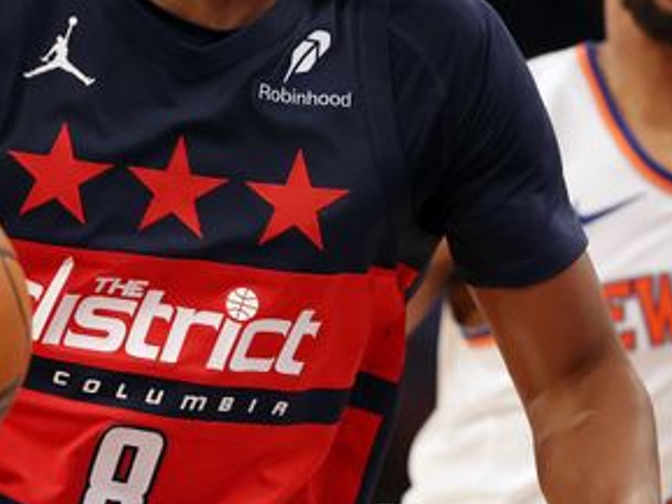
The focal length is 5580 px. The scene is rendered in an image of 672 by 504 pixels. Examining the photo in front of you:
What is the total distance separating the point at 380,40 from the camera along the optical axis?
847cm

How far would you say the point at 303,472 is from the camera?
27.8 ft

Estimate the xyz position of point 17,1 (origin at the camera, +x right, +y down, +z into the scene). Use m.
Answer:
(-0.46, -0.36, 8.10)

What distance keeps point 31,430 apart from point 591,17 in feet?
53.7

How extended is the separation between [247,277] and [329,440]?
1.56 feet

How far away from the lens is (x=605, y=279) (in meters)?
10.8

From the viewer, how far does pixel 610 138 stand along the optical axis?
36.6 ft

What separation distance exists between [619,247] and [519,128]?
2.35 m

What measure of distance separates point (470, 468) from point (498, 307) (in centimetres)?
228

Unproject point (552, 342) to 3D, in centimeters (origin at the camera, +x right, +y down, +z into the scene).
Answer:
(33, 14, 863)

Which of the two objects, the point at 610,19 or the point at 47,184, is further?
the point at 610,19

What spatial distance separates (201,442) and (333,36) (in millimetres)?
685

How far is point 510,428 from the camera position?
35.6 feet

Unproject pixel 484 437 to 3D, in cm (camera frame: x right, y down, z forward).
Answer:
(29, 36, 1089)

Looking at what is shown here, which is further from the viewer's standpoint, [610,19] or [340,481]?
[610,19]

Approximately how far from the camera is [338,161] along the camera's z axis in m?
8.29

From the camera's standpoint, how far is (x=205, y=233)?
8107mm

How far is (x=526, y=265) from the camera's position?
336 inches

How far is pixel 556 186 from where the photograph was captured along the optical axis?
342 inches

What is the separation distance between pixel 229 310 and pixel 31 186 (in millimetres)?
355

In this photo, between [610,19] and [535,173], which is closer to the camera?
[535,173]
